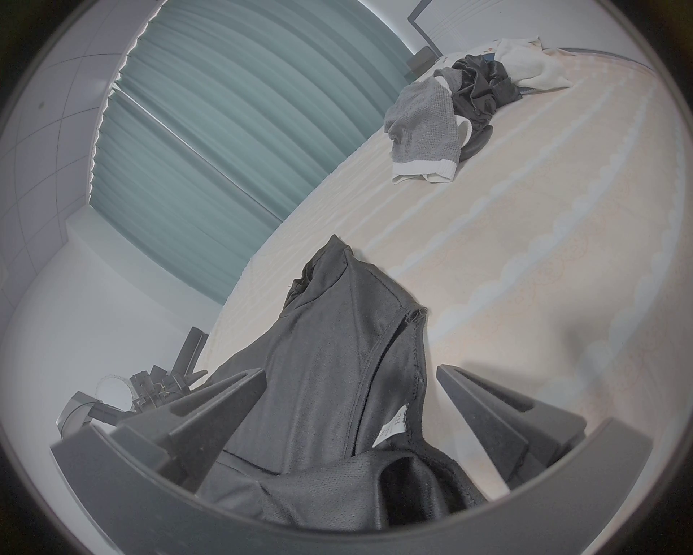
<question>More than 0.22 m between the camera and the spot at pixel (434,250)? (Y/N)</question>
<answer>N</answer>
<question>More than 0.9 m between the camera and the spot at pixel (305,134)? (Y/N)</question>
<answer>Y</answer>
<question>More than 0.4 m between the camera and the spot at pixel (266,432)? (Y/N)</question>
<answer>N</answer>
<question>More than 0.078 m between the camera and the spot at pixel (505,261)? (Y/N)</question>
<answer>Y</answer>
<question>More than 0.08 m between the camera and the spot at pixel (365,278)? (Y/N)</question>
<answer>Y</answer>
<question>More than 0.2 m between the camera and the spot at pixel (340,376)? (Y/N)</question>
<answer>N</answer>
